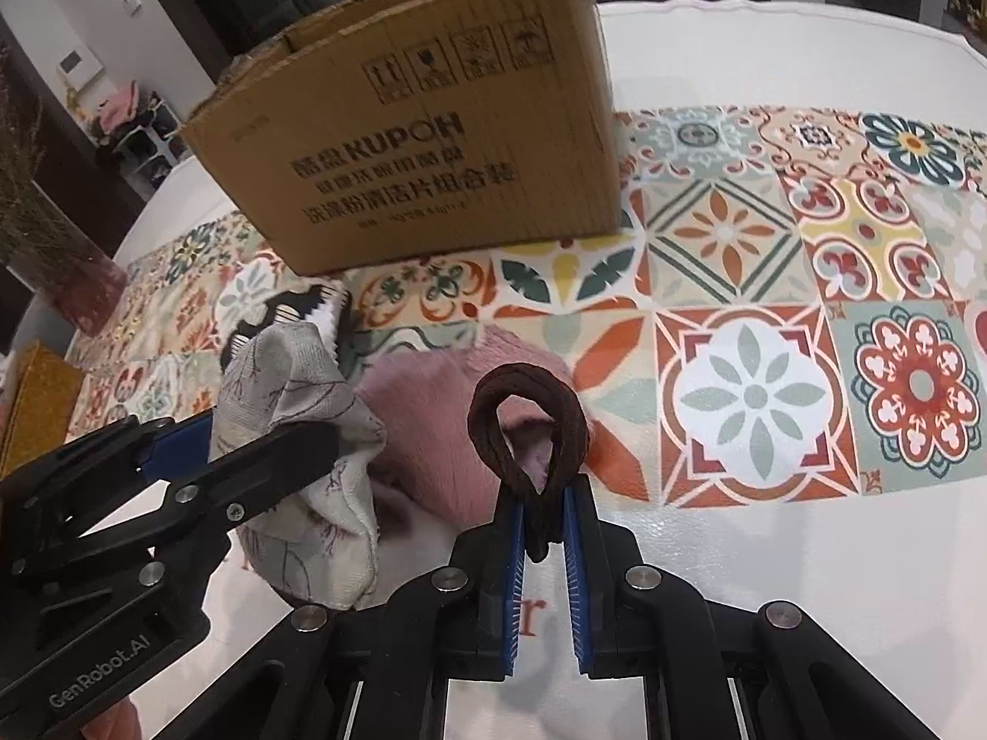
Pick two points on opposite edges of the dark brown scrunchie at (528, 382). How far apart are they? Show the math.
Real span ≈ 2.4 cm
Edges: (497, 474), (587, 430)
Span in pixels = √((587 - 497)² + (474 - 430)²) = 100 px
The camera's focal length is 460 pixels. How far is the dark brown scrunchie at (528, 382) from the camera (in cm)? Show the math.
Depth = focal length · real span / span in pixels = 460 · 2.4 / 100 = 11.0 cm
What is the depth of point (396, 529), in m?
0.195
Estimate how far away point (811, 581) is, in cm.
14.7
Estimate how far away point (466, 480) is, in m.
0.190
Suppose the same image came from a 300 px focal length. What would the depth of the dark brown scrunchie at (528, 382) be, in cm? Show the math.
Depth = focal length · real span / span in pixels = 300 · 2.4 / 100 = 7.2 cm
